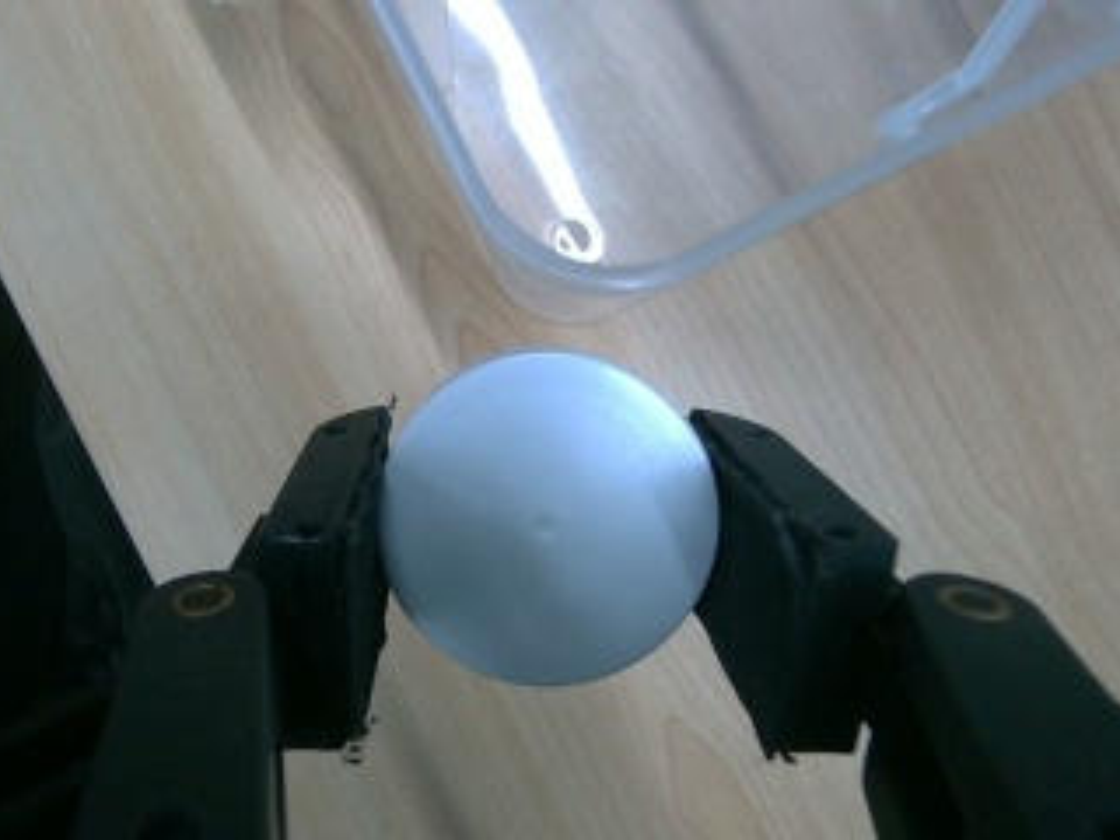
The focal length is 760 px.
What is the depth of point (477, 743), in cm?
25.2
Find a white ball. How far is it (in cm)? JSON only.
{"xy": [551, 505], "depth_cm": 8.2}
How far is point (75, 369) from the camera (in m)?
0.26
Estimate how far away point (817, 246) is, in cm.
24.9
